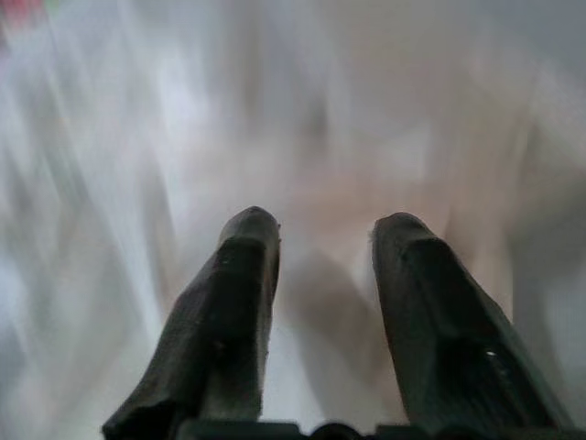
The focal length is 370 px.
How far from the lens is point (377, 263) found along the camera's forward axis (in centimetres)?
9.6

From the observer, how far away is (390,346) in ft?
0.273

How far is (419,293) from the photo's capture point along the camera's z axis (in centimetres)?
6.8

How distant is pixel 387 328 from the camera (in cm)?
8.5

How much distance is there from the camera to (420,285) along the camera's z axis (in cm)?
6.9
